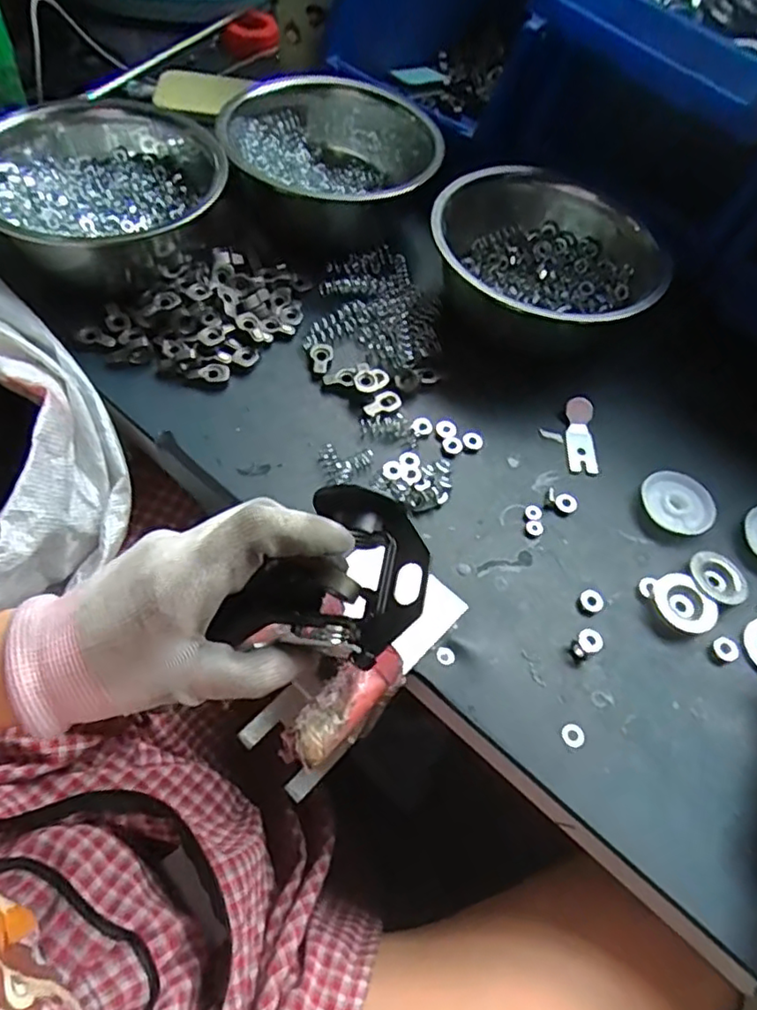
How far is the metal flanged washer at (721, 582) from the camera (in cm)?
39.9
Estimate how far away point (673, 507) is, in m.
0.425
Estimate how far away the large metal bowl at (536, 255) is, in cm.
48.2
